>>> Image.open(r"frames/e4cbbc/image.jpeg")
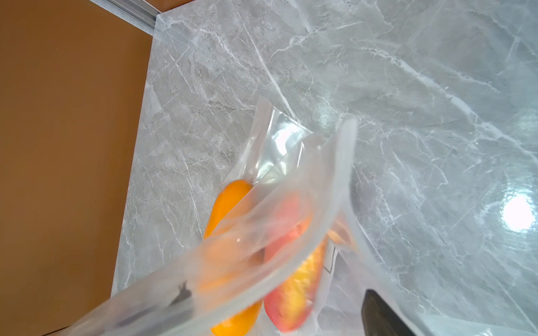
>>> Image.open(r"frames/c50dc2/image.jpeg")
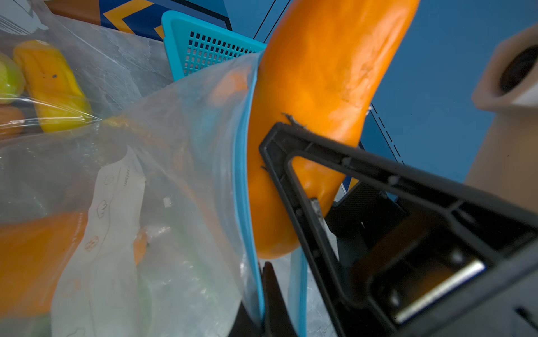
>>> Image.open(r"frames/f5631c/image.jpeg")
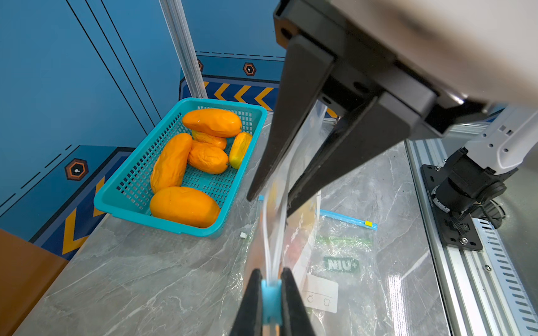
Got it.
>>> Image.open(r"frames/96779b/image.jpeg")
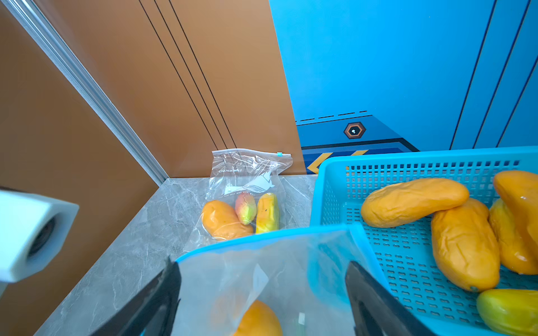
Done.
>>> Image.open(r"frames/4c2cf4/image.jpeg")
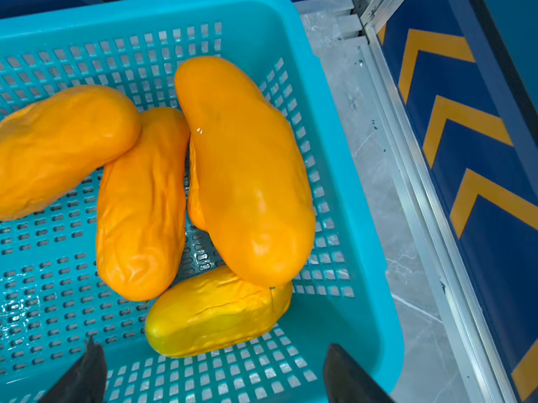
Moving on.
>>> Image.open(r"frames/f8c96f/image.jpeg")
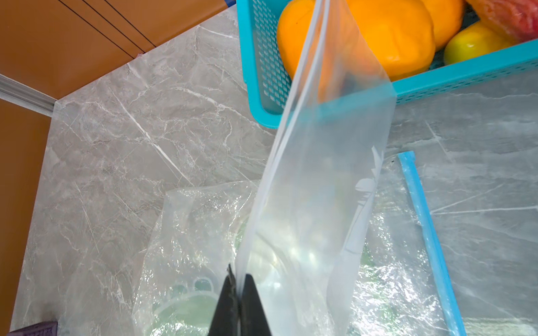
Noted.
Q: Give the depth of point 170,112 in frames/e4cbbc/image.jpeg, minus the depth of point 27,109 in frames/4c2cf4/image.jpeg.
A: 25.6 cm.
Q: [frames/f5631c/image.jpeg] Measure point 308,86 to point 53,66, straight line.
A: 52.1 cm.
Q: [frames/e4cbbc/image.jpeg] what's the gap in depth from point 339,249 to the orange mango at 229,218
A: 4.2 cm.
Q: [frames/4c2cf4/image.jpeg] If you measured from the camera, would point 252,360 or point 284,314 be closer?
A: Point 252,360.
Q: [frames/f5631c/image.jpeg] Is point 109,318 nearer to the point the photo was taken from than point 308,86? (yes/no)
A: No.
